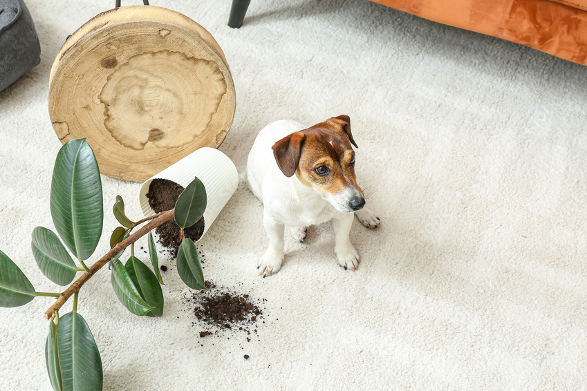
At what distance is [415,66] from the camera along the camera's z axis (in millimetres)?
1911

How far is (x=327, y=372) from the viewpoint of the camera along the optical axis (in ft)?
4.19

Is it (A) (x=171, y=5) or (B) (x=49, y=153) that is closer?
(B) (x=49, y=153)

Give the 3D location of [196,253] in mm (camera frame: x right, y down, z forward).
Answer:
(-226, 134, 1165)

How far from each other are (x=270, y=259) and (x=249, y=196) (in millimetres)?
259

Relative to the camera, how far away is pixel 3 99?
1748 mm

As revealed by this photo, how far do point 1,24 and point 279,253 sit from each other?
1.19m

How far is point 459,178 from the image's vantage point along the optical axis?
64.5 inches

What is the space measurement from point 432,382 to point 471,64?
121cm

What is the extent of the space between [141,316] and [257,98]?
860mm

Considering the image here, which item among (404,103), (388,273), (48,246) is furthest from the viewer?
(404,103)

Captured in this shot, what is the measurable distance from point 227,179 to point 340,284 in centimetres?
44

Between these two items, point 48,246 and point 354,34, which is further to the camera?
point 354,34

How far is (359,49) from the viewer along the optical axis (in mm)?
1954

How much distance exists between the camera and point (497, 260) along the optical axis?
1485mm

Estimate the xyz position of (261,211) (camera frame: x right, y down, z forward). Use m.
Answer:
(-0.10, 0.05, 1.56)

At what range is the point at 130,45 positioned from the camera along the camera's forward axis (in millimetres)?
1330

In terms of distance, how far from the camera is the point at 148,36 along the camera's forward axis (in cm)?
132

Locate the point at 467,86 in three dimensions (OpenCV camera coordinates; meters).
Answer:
(0.63, -0.40, 1.87)

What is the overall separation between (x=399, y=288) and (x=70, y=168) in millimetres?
906

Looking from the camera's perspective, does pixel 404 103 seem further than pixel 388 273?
Yes

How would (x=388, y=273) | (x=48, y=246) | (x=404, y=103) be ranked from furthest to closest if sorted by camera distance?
(x=404, y=103)
(x=388, y=273)
(x=48, y=246)

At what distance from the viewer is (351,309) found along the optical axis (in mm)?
1375
